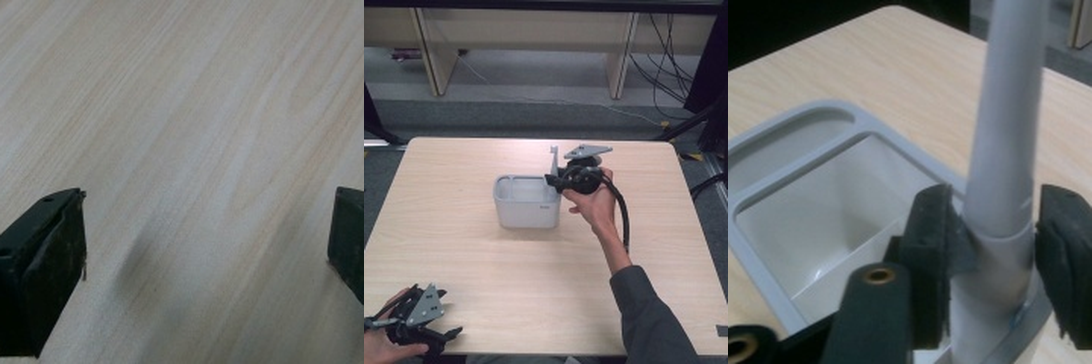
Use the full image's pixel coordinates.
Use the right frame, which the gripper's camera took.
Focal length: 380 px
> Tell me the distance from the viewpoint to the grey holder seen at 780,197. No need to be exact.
approx. 0.17 metres
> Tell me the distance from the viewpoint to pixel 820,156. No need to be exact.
approx. 0.17 metres
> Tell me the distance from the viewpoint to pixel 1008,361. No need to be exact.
approx. 0.08 metres
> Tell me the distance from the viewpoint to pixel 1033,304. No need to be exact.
approx. 0.09 metres
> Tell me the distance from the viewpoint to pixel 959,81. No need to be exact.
approx. 0.39 metres
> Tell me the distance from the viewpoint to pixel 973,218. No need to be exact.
approx. 0.09 metres
